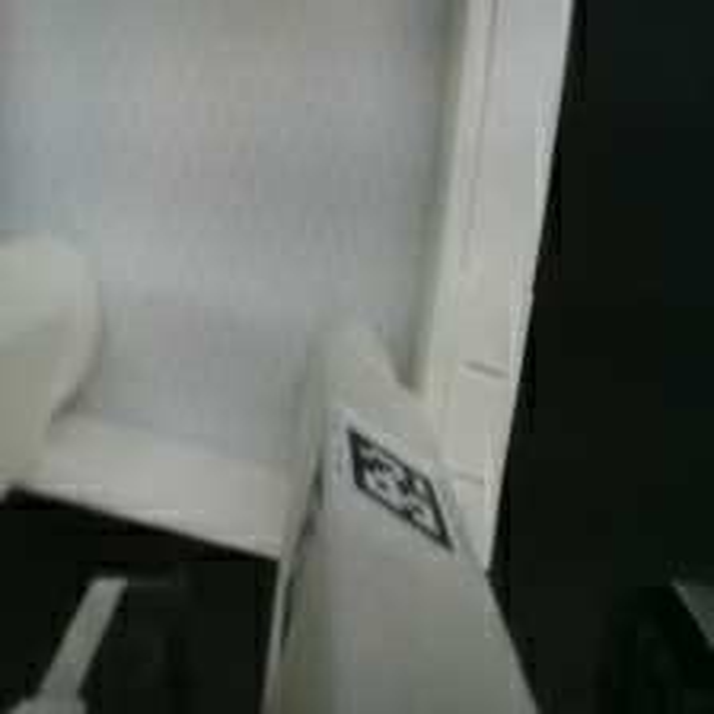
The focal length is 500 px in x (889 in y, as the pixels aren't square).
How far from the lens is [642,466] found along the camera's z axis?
187 mm

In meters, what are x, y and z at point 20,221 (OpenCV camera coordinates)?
(-0.113, -0.024, 0.167)

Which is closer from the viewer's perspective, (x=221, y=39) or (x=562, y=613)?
(x=221, y=39)

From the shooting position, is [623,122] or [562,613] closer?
[623,122]

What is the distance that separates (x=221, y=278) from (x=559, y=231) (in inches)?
4.58

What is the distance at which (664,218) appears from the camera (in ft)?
0.571

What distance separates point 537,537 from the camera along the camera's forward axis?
19.0 cm

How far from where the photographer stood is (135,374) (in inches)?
6.93

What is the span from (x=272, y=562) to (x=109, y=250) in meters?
0.084

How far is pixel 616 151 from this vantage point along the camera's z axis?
6.71 inches

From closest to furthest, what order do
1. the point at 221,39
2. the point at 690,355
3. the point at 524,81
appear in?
1. the point at 524,81
2. the point at 221,39
3. the point at 690,355

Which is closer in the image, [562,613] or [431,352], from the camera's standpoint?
[431,352]

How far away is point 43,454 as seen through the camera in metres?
0.156

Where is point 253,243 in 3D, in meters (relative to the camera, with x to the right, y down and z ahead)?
(-0.037, -0.021, 0.171)

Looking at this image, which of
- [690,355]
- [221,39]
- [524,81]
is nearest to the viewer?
[524,81]

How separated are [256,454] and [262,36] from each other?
0.080 m

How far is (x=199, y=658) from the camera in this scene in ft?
0.634

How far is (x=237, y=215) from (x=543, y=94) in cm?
9.8

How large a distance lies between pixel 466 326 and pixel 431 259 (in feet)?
0.057

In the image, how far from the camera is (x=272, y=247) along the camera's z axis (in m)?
0.171

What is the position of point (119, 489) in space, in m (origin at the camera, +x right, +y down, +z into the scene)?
(-0.080, 0.025, 0.166)

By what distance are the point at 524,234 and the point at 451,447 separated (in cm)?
4.2

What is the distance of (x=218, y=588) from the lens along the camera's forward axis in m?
0.189
